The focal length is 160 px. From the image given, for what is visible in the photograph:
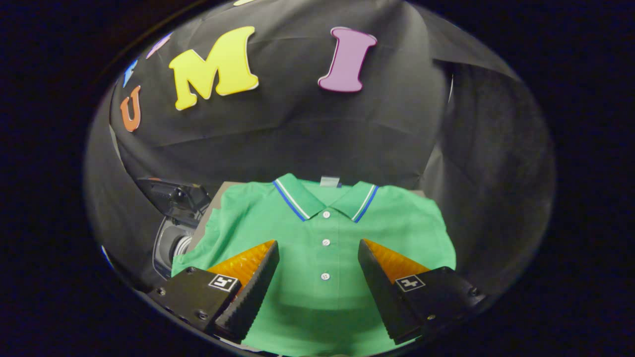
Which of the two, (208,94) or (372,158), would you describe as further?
(372,158)

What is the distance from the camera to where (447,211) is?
436 mm

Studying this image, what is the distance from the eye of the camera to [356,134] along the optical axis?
536 millimetres

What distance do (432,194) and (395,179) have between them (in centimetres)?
17.3

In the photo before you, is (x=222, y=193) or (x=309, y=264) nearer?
(x=309, y=264)

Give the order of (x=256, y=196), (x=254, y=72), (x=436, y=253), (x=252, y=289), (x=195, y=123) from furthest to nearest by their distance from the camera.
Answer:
(x=195, y=123) > (x=254, y=72) > (x=256, y=196) > (x=436, y=253) > (x=252, y=289)

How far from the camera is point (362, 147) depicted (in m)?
0.566

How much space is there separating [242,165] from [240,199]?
47.2 cm

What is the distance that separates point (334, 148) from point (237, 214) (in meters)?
0.469

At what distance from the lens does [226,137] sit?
1.639 feet

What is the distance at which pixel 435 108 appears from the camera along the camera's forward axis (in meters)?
0.364

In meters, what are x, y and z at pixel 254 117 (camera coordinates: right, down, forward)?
(-0.228, -0.242, 0.463)

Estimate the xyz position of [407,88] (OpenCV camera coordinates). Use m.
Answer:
(0.267, -0.328, 0.362)

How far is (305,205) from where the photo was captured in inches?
7.62

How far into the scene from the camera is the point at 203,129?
0.451m

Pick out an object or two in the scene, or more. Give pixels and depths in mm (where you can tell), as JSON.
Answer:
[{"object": "washing machine", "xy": [170, 233]}, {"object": "grey-brown board", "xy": [218, 196], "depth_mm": 211}, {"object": "green polo shirt", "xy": [317, 238], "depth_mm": 164}]

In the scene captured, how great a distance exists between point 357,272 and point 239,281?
11.5cm

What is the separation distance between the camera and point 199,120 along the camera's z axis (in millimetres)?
419
